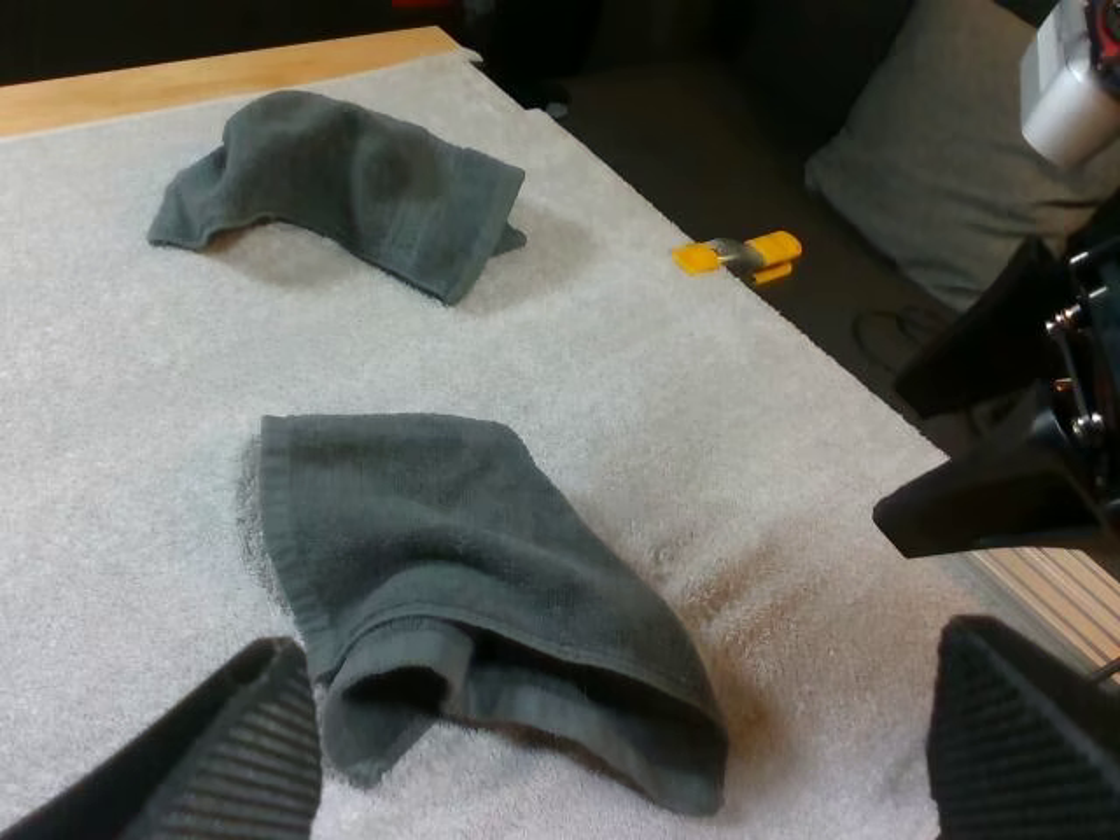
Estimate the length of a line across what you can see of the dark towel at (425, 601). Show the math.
True size ≈ 19.0 cm
Edges: (284, 589), (680, 625)
Size in the image = sqrt((680 - 284)^2 + (625 - 589)^2) = 398 px
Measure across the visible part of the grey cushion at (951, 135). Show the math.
True size ≈ 30.9 cm
Edges: (879, 70), (1065, 237)
Size in the image = sqrt((1065 - 879)^2 + (237 - 70)^2) = 250 px
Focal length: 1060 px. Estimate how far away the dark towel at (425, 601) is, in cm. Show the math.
Depth = focal length * true size / size in the image = 1060 * 19.0 / 398 = 50.6 cm
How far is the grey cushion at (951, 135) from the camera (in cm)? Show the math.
Depth = focal length * true size / size in the image = 1060 * 30.9 / 250 = 131.0 cm
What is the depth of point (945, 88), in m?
1.269
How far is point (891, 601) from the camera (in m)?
0.636
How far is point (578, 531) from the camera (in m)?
0.562
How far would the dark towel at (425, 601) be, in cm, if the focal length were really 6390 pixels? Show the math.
Depth = focal length * true size / size in the image = 6390 * 19.0 / 398 = 305.1 cm
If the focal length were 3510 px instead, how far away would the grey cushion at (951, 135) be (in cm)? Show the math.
Depth = focal length * true size / size in the image = 3510 * 30.9 / 250 = 433.8 cm
